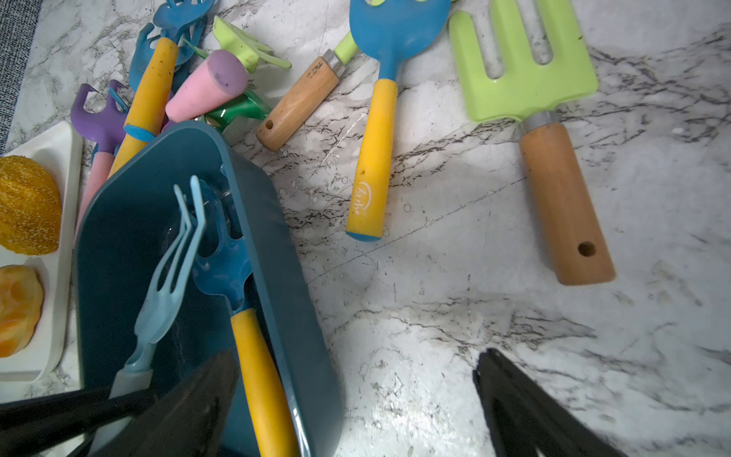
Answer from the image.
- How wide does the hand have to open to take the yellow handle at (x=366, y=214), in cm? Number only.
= 2.1
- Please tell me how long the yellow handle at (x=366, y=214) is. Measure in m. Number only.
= 0.103
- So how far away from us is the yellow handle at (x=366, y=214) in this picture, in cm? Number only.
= 16.6
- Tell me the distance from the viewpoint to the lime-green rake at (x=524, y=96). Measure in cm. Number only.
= 16.0
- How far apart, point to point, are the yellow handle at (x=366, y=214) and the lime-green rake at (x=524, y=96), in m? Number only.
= 0.121
